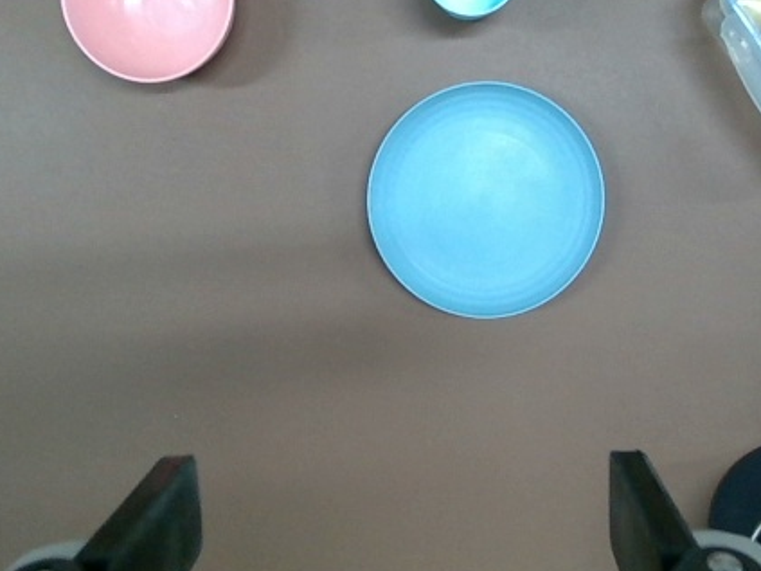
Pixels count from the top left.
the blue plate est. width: 8.0 inches
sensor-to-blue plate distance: 23.7 inches
